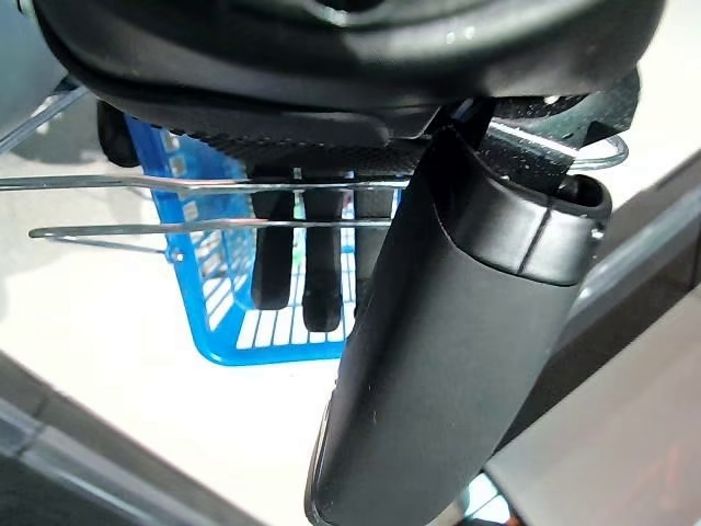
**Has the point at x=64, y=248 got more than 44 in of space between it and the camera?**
nope

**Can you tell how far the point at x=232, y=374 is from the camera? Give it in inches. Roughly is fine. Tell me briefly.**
I'd estimate 30 in.

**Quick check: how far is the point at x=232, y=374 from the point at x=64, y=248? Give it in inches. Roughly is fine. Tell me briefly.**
roughly 15 in

